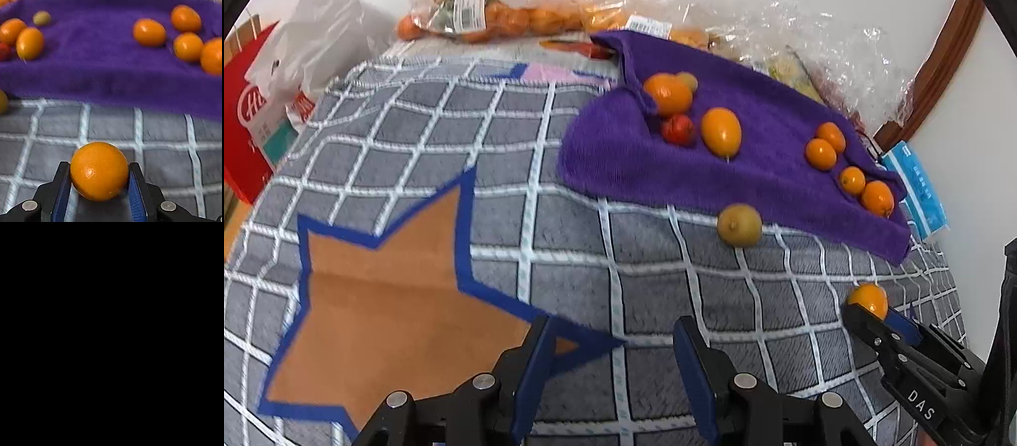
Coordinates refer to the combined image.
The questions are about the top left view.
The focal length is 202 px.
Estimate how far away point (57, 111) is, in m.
0.169
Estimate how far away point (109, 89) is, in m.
0.157
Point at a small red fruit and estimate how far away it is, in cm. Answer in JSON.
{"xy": [1, 51], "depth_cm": 20.8}
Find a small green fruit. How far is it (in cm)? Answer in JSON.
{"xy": [42, 18], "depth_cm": 25.8}
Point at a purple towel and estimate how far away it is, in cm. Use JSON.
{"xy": [95, 65], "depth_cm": 14.9}
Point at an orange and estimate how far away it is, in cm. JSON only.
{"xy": [99, 171], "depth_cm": 10.2}
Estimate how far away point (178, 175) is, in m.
0.126
